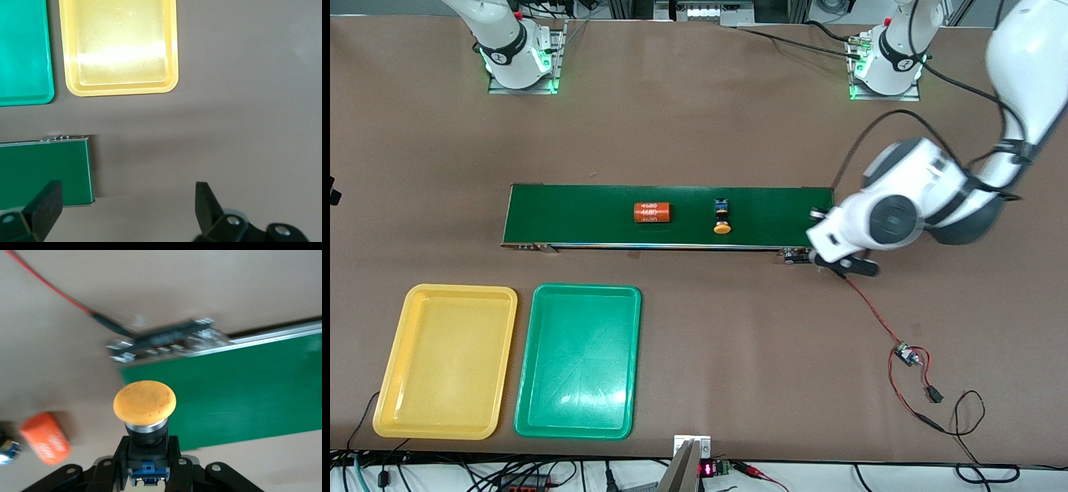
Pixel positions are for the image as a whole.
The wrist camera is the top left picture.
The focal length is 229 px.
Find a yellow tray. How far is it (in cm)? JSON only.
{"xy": [118, 26], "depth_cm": 54.5}
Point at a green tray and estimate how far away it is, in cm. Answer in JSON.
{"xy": [3, 33], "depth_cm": 54.4}
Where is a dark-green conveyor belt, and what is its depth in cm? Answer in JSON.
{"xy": [21, 174], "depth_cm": 51.3}
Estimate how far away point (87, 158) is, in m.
0.518
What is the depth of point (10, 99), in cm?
55.1
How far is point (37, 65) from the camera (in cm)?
55.3
